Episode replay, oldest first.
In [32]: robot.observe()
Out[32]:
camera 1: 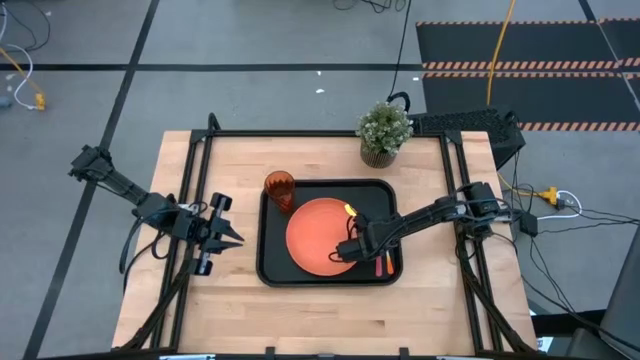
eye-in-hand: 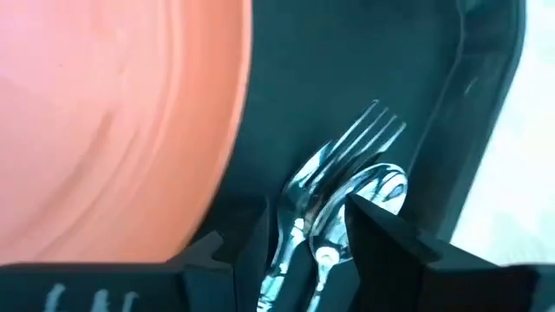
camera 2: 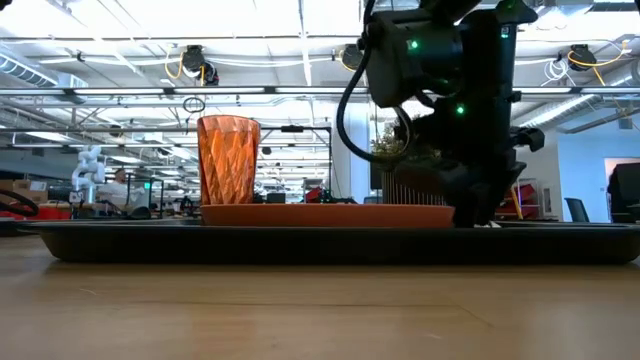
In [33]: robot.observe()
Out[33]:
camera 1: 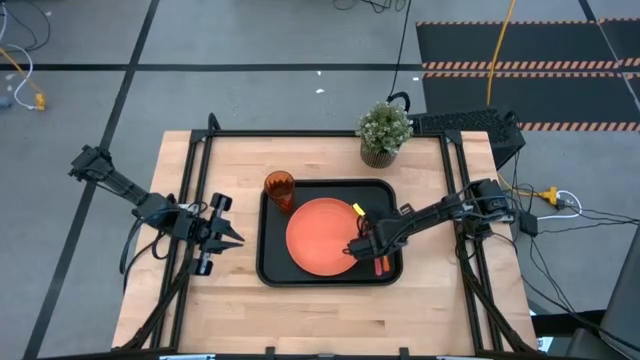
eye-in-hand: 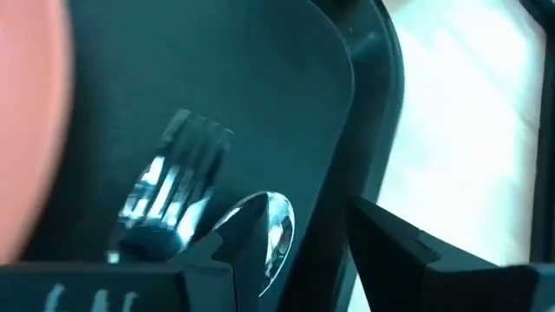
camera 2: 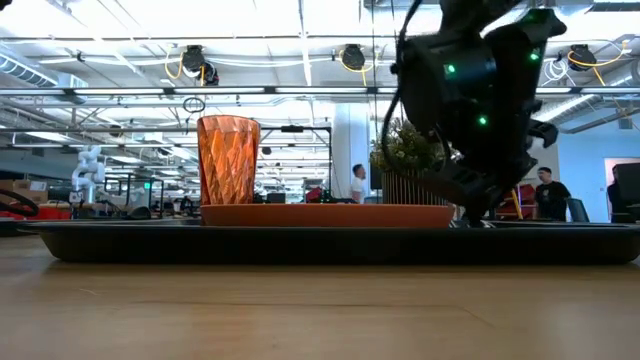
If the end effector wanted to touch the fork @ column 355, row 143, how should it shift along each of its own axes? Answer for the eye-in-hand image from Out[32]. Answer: right: 0.027 m, up: 0.014 m and forward: 0.034 m
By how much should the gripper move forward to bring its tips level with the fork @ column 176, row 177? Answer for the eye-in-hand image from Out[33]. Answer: ~0.009 m
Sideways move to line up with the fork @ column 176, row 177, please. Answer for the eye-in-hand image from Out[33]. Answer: left: 0.053 m
